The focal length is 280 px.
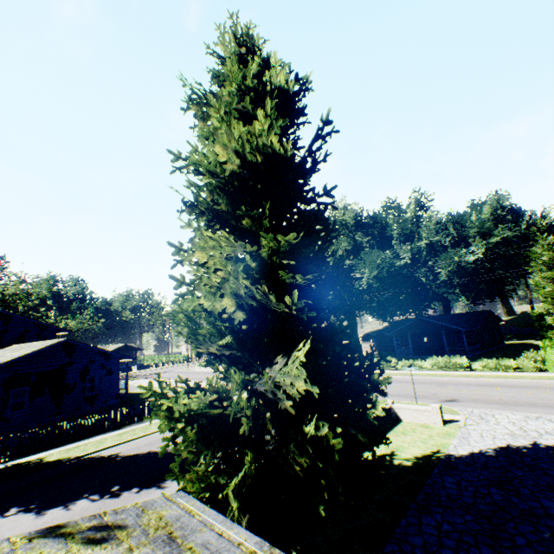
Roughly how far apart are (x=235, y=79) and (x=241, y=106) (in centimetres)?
74

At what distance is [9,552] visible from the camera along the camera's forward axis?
94.5 inches

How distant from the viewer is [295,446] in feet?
19.4

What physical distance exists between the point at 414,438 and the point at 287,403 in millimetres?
10420

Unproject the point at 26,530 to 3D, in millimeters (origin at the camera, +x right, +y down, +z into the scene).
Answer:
(-8149, 8234, 9008)

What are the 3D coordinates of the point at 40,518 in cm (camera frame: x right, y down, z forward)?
(-817, 835, 955)

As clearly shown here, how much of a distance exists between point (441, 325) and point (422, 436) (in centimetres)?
3032

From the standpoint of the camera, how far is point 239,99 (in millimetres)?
8844

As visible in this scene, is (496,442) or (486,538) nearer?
(486,538)

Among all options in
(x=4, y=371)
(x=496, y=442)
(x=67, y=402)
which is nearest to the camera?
(x=496, y=442)

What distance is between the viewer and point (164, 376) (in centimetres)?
4903

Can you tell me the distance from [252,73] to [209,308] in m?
8.06

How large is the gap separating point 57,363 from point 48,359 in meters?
0.68

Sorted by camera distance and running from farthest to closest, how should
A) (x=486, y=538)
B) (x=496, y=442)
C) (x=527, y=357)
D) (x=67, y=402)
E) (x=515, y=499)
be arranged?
1. (x=527, y=357)
2. (x=67, y=402)
3. (x=496, y=442)
4. (x=515, y=499)
5. (x=486, y=538)

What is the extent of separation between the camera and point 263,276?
7.99 metres

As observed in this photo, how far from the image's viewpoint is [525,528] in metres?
7.05

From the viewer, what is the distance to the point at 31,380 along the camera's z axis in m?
19.8

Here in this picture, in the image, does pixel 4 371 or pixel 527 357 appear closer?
pixel 4 371

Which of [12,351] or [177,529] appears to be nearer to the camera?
[177,529]

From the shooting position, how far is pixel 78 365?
2272 centimetres

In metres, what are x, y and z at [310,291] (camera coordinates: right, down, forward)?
(0.92, 0.40, 7.69)

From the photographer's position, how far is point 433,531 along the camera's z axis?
726 cm

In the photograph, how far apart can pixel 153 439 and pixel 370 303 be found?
98.2 ft
